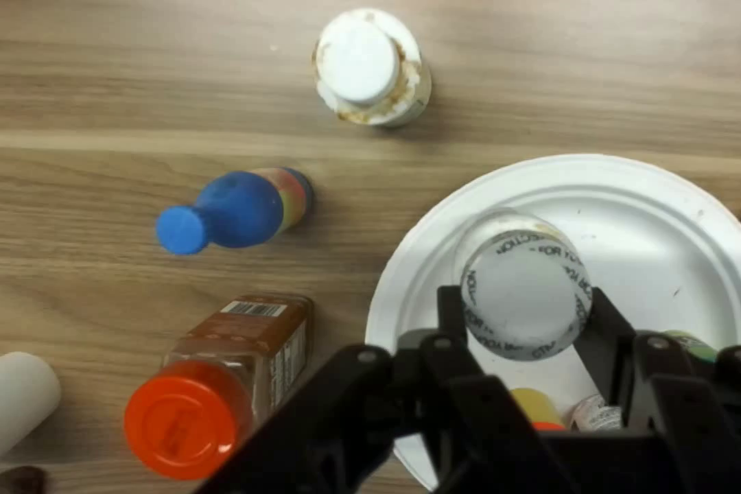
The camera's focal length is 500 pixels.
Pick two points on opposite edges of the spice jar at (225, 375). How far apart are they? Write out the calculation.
Physical size ≈ 11.2 cm
Edges: (141, 460), (304, 297)
Size in the image = √((304 − 141)² + (460 − 297)²) = 231 px
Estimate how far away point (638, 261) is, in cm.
27.0
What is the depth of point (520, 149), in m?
0.263
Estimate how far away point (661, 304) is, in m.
0.275
